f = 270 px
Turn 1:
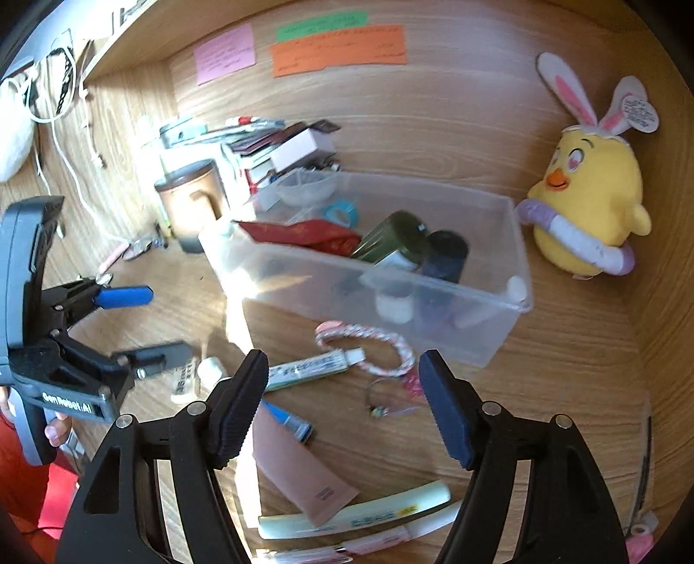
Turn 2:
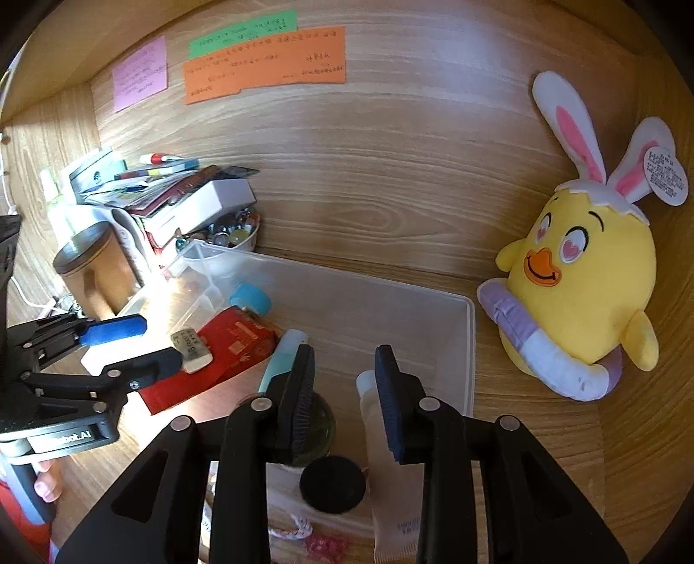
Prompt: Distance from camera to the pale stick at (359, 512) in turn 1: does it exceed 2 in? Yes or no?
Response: yes

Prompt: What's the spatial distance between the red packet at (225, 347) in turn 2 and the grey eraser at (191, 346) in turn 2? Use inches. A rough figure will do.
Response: about 1 in

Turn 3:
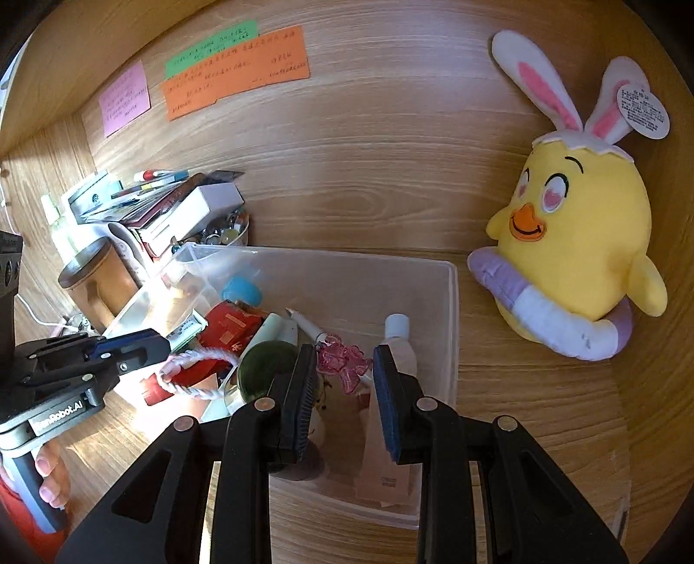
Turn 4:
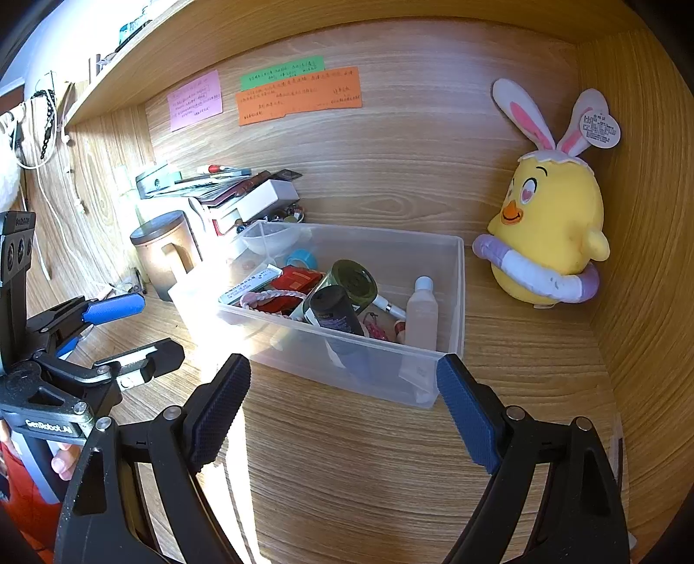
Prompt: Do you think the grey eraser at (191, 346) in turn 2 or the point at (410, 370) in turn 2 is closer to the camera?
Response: the grey eraser at (191, 346) in turn 2

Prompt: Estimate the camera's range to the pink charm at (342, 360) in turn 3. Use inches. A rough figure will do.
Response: about 5 in

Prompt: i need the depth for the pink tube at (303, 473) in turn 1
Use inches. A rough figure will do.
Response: about 5 in

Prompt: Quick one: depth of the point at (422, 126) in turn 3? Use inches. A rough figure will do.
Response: about 9 in

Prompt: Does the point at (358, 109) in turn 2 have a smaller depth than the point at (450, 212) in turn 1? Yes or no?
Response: yes

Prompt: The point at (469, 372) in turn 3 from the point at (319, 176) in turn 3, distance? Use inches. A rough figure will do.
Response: about 10 in

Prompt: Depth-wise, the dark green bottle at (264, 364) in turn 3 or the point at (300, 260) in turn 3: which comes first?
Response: the dark green bottle at (264, 364) in turn 3

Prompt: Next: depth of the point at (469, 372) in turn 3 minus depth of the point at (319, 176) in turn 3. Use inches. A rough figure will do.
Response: about -4 in

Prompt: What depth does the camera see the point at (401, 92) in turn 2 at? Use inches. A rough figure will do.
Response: about 8 in

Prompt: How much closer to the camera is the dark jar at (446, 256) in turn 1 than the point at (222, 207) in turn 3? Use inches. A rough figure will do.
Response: 6 in

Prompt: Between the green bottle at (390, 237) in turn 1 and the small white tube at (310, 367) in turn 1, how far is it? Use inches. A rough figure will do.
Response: about 4 in

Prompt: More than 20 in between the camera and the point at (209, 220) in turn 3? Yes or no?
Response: no

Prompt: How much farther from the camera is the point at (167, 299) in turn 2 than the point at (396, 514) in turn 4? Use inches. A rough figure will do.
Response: 6 in

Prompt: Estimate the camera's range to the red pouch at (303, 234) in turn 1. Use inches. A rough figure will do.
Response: about 10 in

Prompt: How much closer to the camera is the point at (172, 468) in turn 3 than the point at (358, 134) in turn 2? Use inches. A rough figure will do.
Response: 8 in

